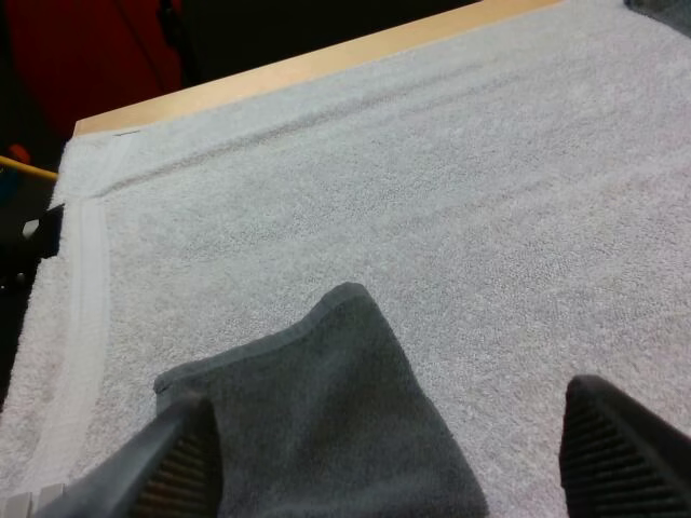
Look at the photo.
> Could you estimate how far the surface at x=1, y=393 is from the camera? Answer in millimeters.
436 mm
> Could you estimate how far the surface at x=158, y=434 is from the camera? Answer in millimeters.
85 mm
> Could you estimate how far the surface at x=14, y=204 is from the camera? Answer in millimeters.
623 mm
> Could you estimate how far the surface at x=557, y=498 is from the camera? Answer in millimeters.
307 mm
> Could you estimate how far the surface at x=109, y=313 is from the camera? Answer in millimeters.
464 mm
